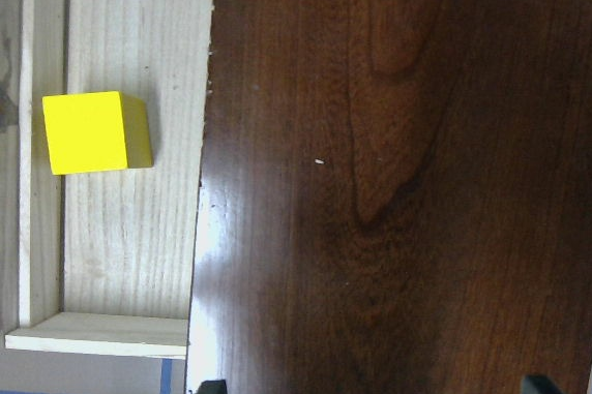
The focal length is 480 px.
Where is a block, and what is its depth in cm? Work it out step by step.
Position in the image: (96, 130)
Edges: (46, 136), (148, 127)
Apparent size = sqrt((148 - 46)^2 + (136 - 127)^2) = 102 px
Real size ≈ 6.5 cm
Depth = focal length * real size / apparent size = 480 * 6.5 / 102 = 30.6 cm
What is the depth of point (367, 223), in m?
0.284
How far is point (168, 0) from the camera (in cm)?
33.9
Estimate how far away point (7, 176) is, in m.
0.305
